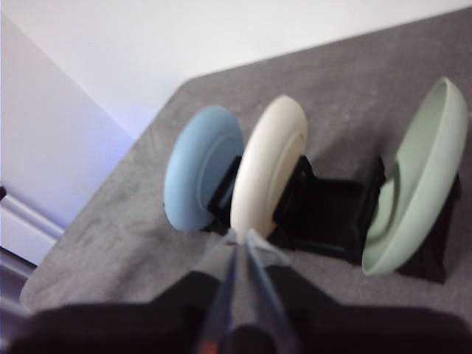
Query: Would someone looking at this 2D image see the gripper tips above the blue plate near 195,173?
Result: no
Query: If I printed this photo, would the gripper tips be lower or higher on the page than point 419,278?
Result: higher
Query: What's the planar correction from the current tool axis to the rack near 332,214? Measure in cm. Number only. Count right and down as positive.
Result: (+12.6, +14.3)
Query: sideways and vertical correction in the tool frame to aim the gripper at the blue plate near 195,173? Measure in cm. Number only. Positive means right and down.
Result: (-6.2, +8.6)
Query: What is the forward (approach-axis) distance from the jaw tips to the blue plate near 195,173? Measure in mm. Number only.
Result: 303
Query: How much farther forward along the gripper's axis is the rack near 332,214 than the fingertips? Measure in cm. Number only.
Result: 29.3
